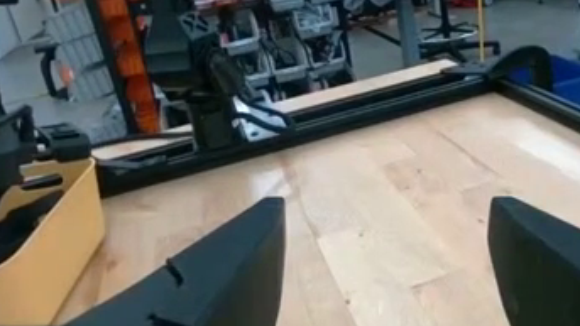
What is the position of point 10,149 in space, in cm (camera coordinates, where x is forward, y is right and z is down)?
(39.9, -19.4, -1.0)

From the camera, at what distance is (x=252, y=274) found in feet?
0.271

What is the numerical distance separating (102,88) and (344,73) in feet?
3.808

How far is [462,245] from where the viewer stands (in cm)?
42.4

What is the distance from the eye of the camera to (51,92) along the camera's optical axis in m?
3.833

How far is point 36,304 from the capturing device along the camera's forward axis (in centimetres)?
42.0

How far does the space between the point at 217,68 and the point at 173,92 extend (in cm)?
6.5

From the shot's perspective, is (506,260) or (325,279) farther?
(325,279)

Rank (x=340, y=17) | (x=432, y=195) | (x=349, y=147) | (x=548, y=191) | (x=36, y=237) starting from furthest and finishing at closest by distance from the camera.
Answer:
1. (x=340, y=17)
2. (x=349, y=147)
3. (x=432, y=195)
4. (x=548, y=191)
5. (x=36, y=237)

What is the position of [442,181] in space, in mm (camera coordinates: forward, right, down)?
(518, 146, 18)

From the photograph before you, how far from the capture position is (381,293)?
395 mm

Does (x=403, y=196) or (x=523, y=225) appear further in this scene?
(x=403, y=196)

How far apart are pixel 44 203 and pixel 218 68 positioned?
222 mm

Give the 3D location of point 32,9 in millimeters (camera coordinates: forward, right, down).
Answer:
(5531, -2539, -1534)

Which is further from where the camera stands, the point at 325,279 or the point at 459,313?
the point at 325,279

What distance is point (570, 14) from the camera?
12.124ft

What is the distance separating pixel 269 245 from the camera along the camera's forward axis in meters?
0.090

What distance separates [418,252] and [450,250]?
0.081 ft

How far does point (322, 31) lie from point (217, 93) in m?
1.650

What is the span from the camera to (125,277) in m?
0.488

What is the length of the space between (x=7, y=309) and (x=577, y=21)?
3905 millimetres

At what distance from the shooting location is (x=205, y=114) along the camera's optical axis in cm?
64.8

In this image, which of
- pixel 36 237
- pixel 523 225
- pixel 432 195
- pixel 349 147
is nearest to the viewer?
pixel 523 225
